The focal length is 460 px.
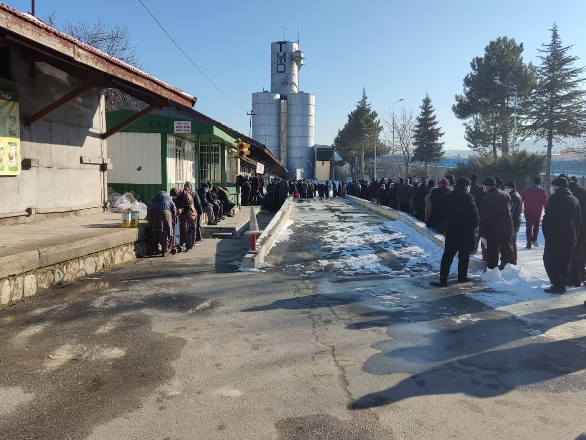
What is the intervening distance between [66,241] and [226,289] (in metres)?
2.82

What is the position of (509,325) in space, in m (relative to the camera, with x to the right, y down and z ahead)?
(2.63, 1.28, 5.55)

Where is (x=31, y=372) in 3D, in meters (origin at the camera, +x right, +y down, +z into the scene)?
(-2.33, 1.35, 4.15)

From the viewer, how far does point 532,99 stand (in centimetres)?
4369

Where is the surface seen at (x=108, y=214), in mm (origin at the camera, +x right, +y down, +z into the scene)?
(-5128, -158, 12912)

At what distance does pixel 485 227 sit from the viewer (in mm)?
8472

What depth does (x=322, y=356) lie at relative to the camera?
4563mm

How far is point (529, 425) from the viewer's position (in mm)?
3314

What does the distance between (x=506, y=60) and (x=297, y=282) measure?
46181mm

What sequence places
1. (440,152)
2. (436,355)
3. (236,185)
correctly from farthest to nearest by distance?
(440,152) → (236,185) → (436,355)

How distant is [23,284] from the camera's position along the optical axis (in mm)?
6401

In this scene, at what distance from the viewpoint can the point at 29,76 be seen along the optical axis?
33.0 ft

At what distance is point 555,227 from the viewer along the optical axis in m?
7.02

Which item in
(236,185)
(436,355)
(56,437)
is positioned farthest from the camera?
(236,185)

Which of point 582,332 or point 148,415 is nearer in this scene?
point 148,415

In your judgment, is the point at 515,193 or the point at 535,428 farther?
the point at 515,193

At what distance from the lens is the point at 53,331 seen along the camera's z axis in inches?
205

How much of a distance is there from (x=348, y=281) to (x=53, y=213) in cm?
730

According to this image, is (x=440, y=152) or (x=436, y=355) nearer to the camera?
(x=436, y=355)

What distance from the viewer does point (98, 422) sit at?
131 inches

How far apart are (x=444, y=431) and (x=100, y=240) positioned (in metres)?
6.74

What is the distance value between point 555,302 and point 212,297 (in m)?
4.94

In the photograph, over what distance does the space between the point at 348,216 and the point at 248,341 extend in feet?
52.8
